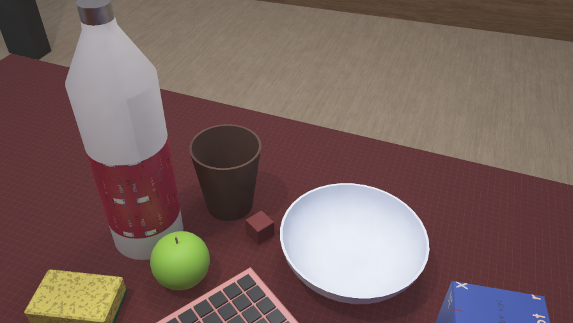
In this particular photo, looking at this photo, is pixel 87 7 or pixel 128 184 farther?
pixel 128 184

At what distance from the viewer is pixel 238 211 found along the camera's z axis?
0.658 metres

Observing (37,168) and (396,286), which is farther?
(37,168)

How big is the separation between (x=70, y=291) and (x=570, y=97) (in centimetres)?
212.5

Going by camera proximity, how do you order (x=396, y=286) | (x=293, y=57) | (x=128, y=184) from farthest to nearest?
(x=293, y=57)
(x=396, y=286)
(x=128, y=184)

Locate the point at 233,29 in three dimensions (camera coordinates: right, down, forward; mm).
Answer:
(-264, -650, 2477)

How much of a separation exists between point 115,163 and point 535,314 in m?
0.399

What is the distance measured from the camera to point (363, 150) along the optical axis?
0.786m

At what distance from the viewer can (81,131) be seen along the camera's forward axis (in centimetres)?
50.3

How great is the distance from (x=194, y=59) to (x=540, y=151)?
4.809 ft

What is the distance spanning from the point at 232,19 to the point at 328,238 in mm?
2116

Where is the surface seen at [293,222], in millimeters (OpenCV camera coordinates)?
(9, 76, 624)

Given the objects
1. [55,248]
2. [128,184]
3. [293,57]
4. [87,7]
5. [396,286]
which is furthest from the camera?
[293,57]

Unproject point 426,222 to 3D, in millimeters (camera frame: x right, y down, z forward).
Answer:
(188, 82, 674)

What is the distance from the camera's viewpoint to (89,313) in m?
0.527

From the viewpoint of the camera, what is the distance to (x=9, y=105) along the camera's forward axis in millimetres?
857

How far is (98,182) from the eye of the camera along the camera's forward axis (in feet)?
1.794

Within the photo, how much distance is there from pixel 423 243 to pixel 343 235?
105 mm

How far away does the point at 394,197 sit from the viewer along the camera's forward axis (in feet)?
2.079

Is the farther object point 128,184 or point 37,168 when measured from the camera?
point 37,168

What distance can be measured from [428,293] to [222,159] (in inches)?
12.37

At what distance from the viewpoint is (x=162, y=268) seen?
54.8 cm

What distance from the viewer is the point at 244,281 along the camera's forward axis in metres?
0.577
